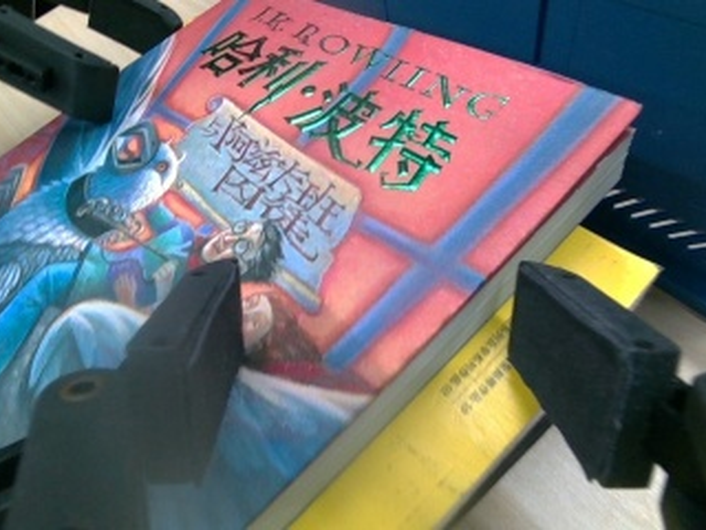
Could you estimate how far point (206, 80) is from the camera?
about 16.4 cm
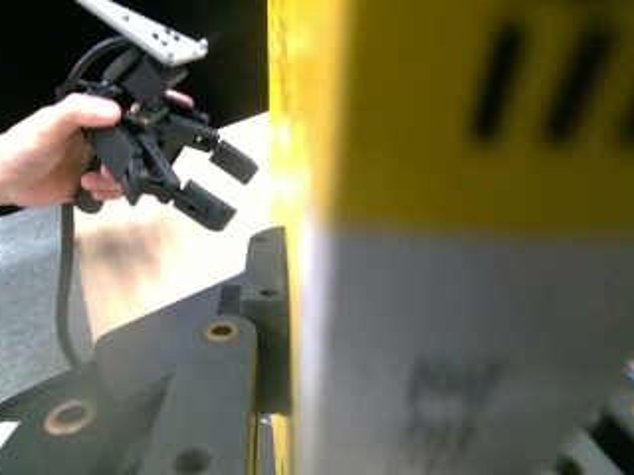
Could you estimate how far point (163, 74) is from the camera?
about 28.0 cm
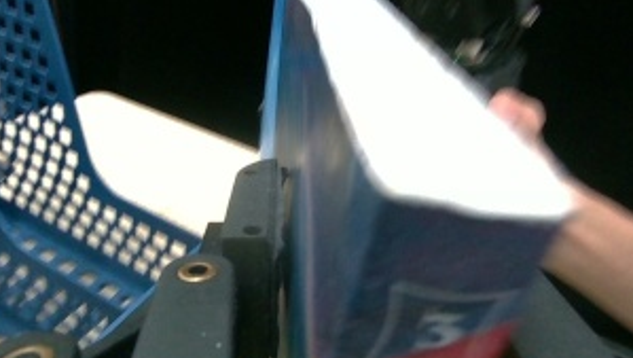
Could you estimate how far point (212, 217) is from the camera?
about 50.2 cm
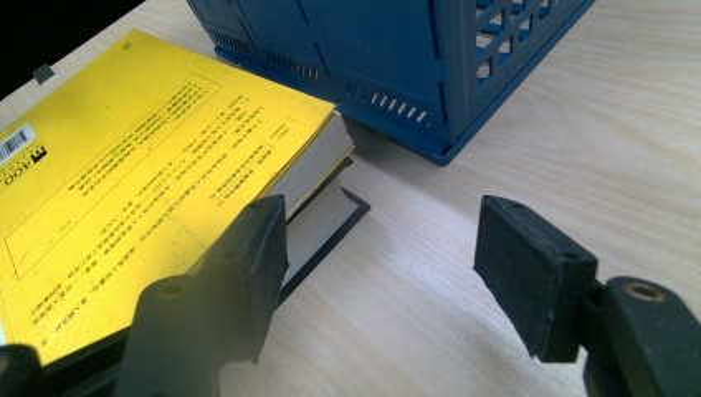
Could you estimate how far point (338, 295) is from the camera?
about 15.9 cm
